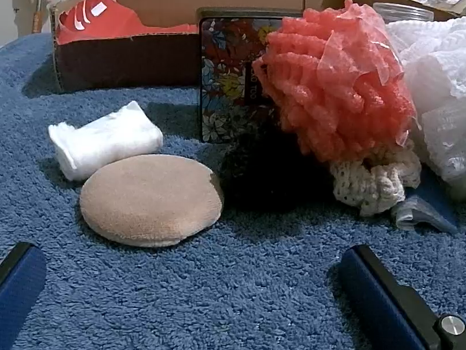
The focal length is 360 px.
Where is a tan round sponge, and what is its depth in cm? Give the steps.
Position in the image: (143, 200)
Opposite edges: (80, 201), (222, 201)
Apparent size = 222 - 80 = 142 px
Real size ~ 5.1 cm
Depth = focal length * real size / apparent size = 360 * 5.1 / 142 = 12.9 cm
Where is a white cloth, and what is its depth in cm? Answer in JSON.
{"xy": [121, 135], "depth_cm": 15.5}
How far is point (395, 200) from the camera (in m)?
0.116
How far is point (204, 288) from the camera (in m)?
0.100
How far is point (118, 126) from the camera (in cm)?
15.9
